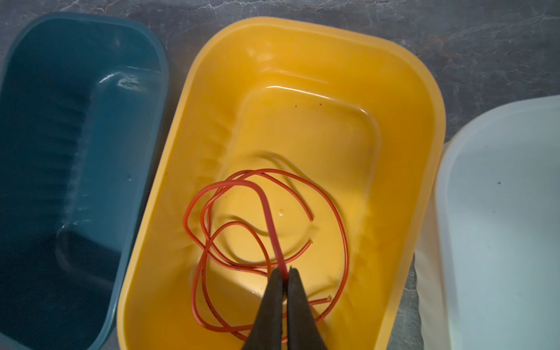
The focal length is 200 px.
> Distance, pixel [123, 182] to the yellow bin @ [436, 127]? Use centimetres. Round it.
roughly 28 centimetres
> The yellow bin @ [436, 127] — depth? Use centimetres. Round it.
The yellow bin @ [436, 127] sits about 11 centimetres away.
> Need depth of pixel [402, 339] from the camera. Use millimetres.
About 161 millimetres.
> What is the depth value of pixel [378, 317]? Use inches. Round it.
Maybe 4 inches.
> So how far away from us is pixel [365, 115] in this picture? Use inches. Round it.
I'd estimate 7 inches.
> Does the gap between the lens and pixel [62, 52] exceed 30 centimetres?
no
